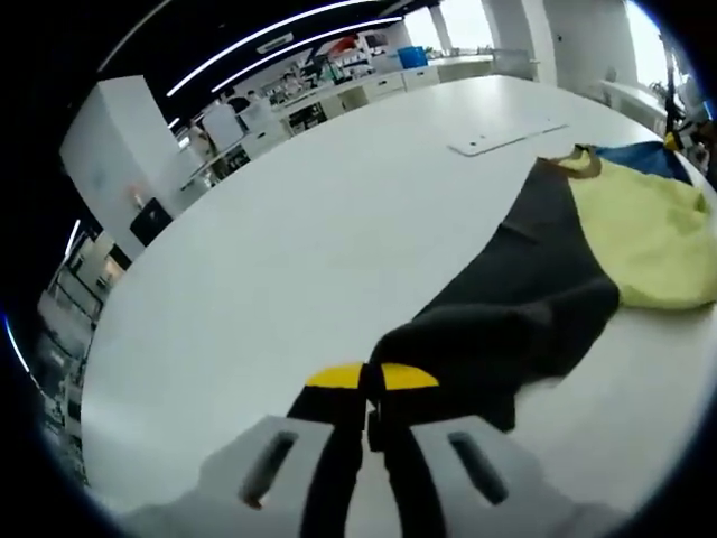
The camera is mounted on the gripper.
Find out if point (x=332, y=340) is farther than 4 inches from the camera
A. Yes
B. No
A
Is point (x=291, y=203) less than 30 inches away from where the picture was taken?
A. Yes
B. No
A
Find the depth of point (x=399, y=196).
A. 16.3 inches
B. 7.0 inches
C. 10.6 inches
C
Checking: how far is point (x=313, y=86) from my camera right now?
A. 168.4 inches
B. 324.3 inches
A
Need depth of point (x=525, y=315) from the camera.
A. 4.8 inches
B. 9.1 inches
A
Estimate the camera's range to point (x=483, y=262).
A. 13.2 inches
B. 6.8 inches
B
please estimate depth for point (x=298, y=95)
A. 166.6 inches
B. 91.6 inches
A
